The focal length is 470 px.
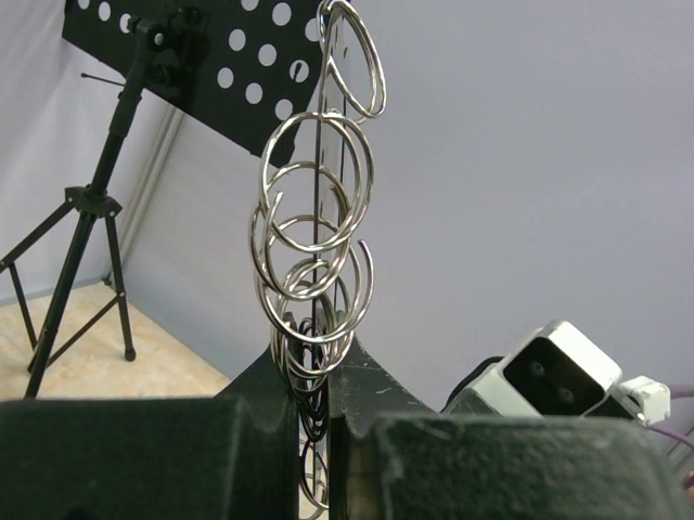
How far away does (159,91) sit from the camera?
1.866ft

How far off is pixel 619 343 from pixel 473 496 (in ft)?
2.688

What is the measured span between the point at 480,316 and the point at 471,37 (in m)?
0.441

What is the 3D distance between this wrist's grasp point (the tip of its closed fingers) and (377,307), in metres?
0.692

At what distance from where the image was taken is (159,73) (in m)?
0.543

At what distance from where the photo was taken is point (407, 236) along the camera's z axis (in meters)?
0.803

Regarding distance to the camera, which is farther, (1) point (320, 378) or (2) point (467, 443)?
(1) point (320, 378)

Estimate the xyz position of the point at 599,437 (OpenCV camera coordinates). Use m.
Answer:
(0.017, 0.012, 0.033)

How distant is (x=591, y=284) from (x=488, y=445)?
0.788 metres

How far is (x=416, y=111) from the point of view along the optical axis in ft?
2.524

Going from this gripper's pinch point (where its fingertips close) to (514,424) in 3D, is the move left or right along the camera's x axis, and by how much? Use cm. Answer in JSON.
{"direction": "right", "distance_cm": 2.1}

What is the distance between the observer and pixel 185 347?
0.897 meters

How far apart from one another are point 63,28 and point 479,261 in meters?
0.704

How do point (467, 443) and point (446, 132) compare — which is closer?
point (467, 443)

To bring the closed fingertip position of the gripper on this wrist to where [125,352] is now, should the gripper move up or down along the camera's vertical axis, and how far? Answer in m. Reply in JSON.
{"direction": "down", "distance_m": 0.139}

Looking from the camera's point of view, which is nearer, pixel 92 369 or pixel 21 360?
pixel 21 360

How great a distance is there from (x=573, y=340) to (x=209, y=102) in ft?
1.545

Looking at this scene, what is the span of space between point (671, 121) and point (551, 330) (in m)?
0.593

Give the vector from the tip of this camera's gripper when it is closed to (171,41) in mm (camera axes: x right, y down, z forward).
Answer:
(-195, -274, 381)

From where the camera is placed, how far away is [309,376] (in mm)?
94

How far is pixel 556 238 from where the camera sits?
737 mm

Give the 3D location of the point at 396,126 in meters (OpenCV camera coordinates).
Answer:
(0.080, -0.222, 0.782)

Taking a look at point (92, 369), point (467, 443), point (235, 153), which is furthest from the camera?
point (235, 153)

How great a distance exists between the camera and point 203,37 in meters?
0.534

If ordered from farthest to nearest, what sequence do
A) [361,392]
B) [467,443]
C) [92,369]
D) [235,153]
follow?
[235,153] > [92,369] > [361,392] > [467,443]

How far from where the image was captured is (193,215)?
0.924 m

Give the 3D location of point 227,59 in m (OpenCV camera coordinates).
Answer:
(-0.137, -0.229, 0.524)
